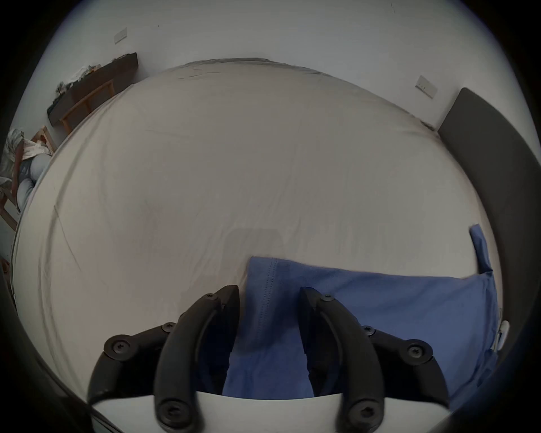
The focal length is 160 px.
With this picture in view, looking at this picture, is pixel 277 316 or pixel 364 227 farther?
pixel 364 227

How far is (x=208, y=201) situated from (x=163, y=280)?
0.077 meters

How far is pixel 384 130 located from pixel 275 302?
436mm

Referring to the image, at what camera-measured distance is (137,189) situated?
0.440ft

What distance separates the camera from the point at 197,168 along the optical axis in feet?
0.510

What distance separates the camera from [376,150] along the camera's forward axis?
0.742ft

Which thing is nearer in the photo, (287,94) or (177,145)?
(177,145)

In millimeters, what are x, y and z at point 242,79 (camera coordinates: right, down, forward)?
(-85, -423, 366)

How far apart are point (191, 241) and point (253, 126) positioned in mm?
180

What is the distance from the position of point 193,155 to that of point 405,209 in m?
0.277

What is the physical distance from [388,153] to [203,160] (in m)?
0.308

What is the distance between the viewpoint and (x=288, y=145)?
19.0cm

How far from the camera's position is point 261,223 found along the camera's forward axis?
132 mm

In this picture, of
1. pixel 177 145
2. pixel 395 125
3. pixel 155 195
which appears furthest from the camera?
pixel 395 125

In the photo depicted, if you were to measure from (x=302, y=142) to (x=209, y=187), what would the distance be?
13.4 cm

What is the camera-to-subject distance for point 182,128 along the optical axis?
0.195 metres

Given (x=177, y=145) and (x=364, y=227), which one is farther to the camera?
(x=177, y=145)

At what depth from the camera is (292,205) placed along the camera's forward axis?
0.145 meters

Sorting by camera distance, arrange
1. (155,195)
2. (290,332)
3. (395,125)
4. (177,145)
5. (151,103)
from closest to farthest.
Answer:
(290,332) < (155,195) < (177,145) < (151,103) < (395,125)

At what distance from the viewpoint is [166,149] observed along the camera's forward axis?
0.169m

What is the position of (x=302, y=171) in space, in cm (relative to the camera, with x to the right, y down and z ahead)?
(3.4, -5.0, 16.9)

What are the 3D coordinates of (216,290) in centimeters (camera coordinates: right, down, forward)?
(-3.8, 5.2, 10.2)

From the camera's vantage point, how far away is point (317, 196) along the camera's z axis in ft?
0.504
